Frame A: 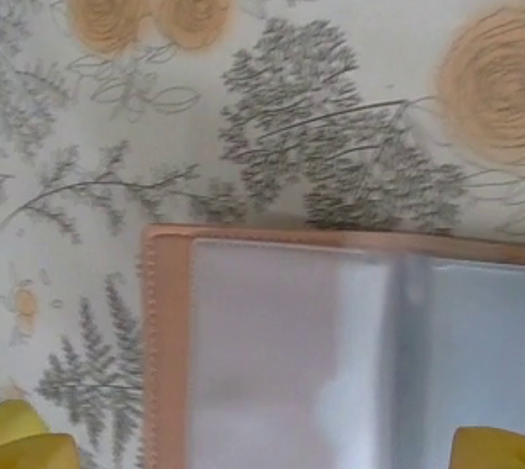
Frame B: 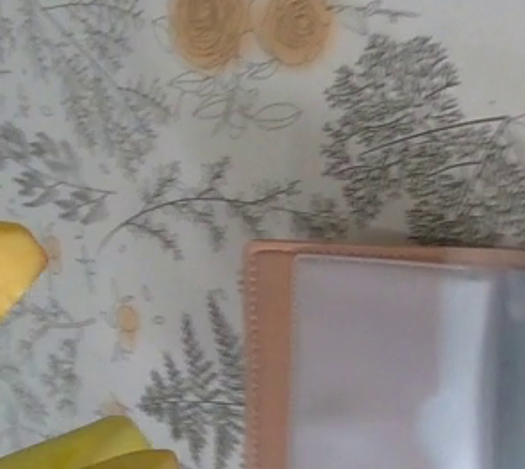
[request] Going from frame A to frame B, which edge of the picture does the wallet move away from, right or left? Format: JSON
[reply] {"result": "left"}
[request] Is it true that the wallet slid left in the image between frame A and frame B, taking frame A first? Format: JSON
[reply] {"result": "no"}
